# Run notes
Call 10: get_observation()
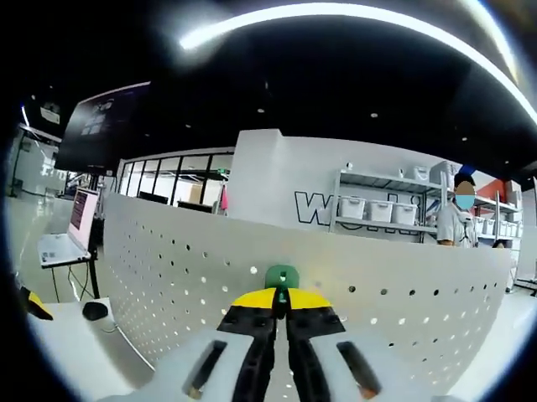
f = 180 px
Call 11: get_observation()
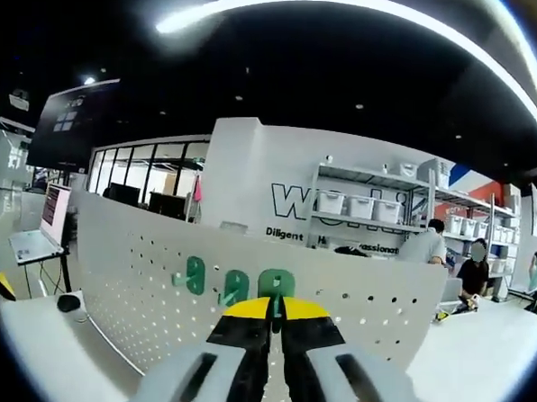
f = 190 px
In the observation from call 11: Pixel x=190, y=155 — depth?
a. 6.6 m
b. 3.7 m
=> b.
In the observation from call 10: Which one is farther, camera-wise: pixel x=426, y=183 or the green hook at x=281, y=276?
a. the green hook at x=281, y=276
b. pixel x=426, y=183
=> b.
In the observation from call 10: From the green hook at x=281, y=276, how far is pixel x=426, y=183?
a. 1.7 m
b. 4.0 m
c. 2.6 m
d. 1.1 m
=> c.
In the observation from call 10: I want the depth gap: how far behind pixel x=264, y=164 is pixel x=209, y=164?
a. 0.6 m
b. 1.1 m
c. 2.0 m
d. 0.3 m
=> b.
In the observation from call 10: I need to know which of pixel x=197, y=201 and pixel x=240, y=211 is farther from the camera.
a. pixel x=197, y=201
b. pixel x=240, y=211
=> a.
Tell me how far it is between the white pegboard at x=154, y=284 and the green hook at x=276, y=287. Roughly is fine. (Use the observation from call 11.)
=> 0.2 m
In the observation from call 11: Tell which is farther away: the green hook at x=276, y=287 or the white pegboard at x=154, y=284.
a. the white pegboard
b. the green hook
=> a.
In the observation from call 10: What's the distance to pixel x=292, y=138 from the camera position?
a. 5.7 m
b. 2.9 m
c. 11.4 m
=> b.
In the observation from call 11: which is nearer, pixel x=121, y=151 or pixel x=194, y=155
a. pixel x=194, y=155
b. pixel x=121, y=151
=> a.
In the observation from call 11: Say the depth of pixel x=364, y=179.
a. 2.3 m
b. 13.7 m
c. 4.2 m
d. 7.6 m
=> a.
